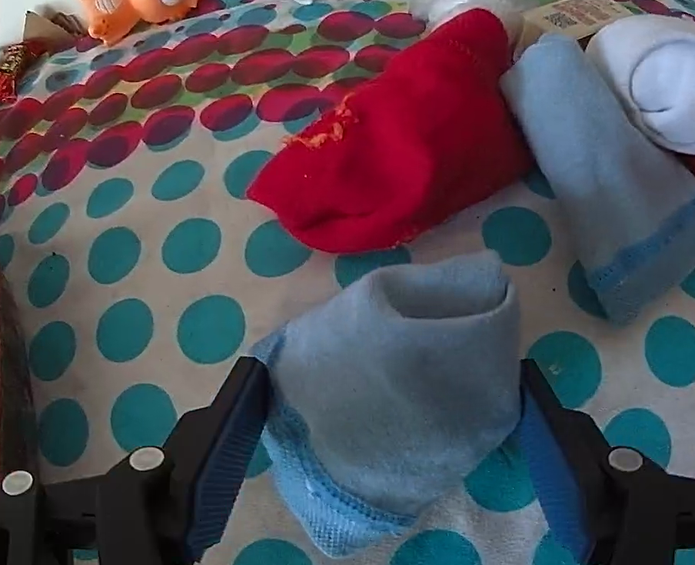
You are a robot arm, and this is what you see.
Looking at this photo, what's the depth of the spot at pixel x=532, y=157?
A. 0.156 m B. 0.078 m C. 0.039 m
A
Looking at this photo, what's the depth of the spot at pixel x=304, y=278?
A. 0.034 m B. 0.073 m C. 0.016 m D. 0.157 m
D
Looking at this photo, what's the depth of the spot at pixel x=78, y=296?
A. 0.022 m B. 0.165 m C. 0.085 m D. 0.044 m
B
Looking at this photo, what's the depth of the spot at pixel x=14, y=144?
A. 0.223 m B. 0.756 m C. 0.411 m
A
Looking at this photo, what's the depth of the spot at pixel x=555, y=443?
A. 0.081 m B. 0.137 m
A
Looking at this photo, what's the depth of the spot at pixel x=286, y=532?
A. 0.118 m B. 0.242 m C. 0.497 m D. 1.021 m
A
